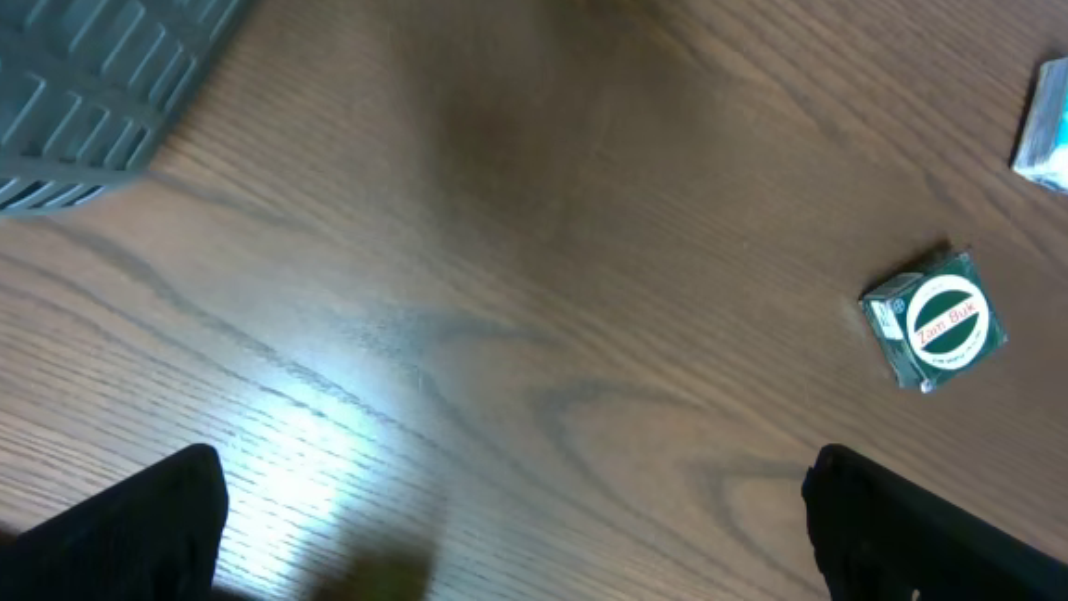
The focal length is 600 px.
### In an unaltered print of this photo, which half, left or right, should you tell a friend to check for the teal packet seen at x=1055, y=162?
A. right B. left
A. right

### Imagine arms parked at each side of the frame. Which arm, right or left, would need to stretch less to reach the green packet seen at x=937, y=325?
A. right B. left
A. right

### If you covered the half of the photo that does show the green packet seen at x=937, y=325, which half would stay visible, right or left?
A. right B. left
B. left

